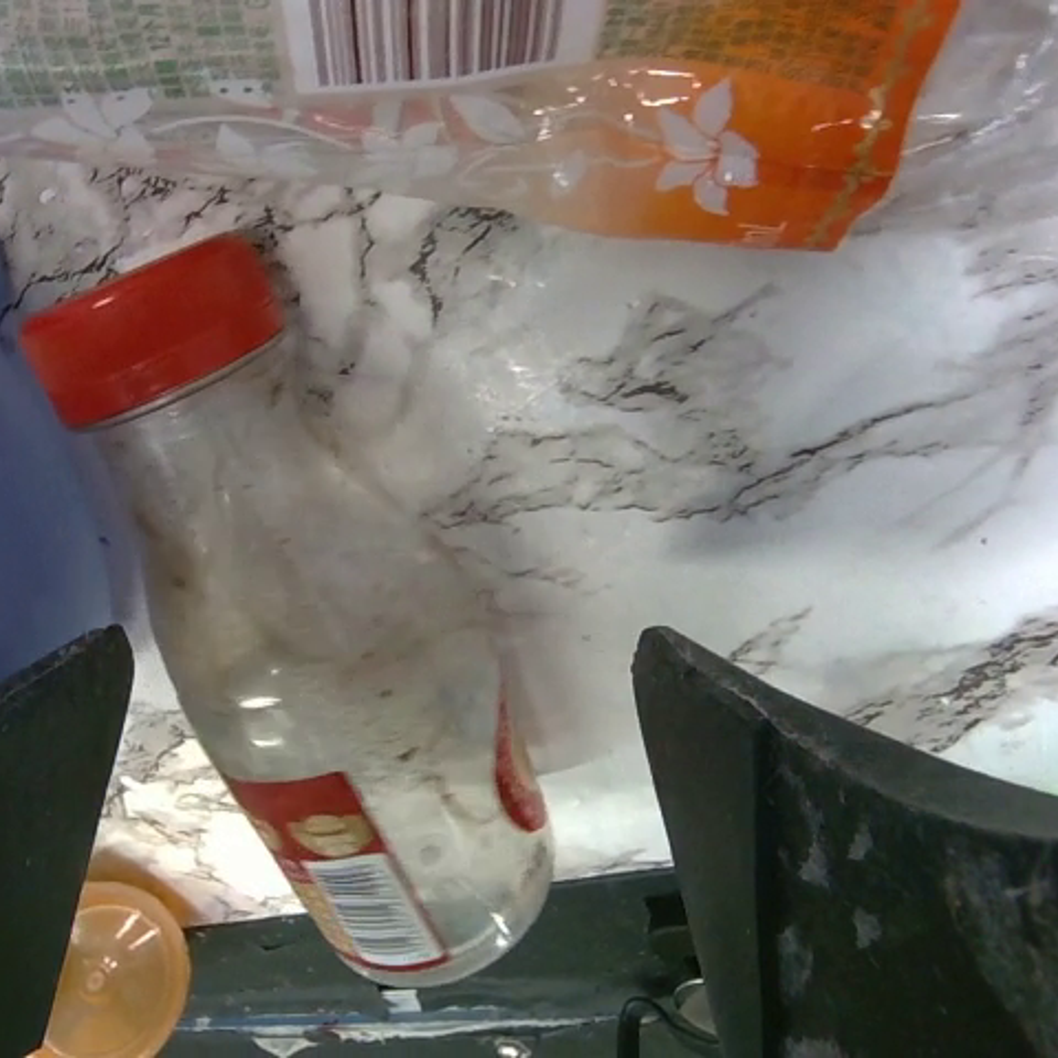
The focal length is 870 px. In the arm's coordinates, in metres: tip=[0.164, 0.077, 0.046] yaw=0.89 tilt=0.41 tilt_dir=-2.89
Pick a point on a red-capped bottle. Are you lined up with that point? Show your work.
Red-capped bottle: at (331, 704)
Where the gripper would land: (381, 642)
Gap right in the picture ≈ -0.006 m
Gap up in the picture ≈ -0.006 m
Picture right, in the arm's axes = (cos(yaw), sin(yaw)) = (cos(0.89), sin(0.89)) = (0.629, 0.777)
Picture up, in the arm's axes = (-sin(yaw), cos(yaw)) = (-0.777, 0.629)
Move = gap right × picture right + gap up × picture up = -0.006 × (0.629, 0.777) + (-0.006) × (-0.777, 0.629) = (0.001, -0.008) m
Target = tip + move = (0.164, 0.077) + (0.001, -0.008) = (0.165, 0.069) m
Distance to move = √(0.001² + (-0.008)²) = 0.008 m
Lined up (within 0.02 m)? 0.008 < 0.02, so yes
